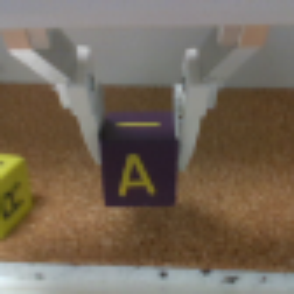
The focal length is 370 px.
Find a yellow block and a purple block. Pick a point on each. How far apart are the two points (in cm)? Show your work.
Yellow block: at (15, 194), depth ~ 20.8 cm
Purple block: at (141, 162), depth ~ 18.5 cm
Difference in the image plane ~ 7.4 cm
Depth difference = 20.8 - 18.5 = 2.3 cm
Total distance = sqrt(difference in the image plane**2 + depth difference**2) = sqrt(7.4**2 + 2.3**2) = 7.7 cm
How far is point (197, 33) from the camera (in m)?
0.394
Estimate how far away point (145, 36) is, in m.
0.398
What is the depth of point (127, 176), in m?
0.190
